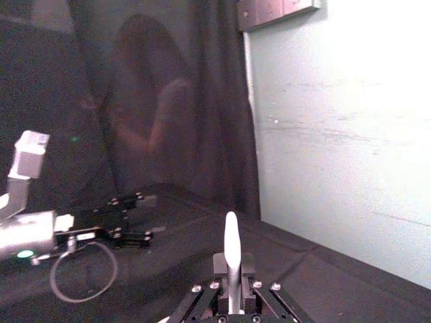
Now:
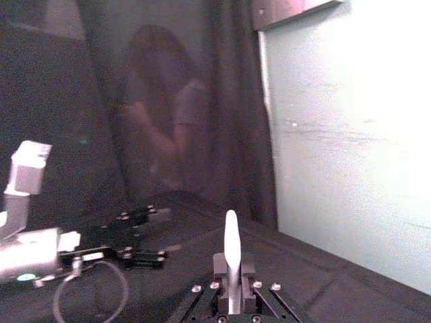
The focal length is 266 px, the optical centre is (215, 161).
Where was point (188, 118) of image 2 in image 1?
[176, 114]
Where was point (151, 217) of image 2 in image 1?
[139, 203]
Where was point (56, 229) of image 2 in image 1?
[52, 212]
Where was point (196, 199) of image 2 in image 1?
[183, 191]
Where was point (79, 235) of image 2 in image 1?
[72, 217]
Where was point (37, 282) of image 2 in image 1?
[34, 260]
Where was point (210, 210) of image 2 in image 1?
[196, 202]
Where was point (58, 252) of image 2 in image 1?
[54, 232]
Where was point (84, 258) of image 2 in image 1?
[78, 237]
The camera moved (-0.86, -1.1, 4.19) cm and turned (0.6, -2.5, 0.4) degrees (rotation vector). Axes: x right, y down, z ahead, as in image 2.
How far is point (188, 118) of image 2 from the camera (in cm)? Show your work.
Match in image 1: (176, 114)
Lens distortion: small
Without the rotation = (176, 114) rotated by (-0.6, 2.5, -0.4) degrees = (188, 117)
Shift in y = 117 - 118 = -1 px, too small to triangulate
Depth by eye ≈ 84.6 cm
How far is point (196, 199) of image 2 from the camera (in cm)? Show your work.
Match in image 1: (183, 191)
Lens distortion: small
Without the rotation = (183, 191) rotated by (-0.6, 2.5, -0.4) degrees = (195, 194)
Shift in y = 194 - 199 = -5 px, too small to triangulate
Depth by eye ≈ 79.8 cm
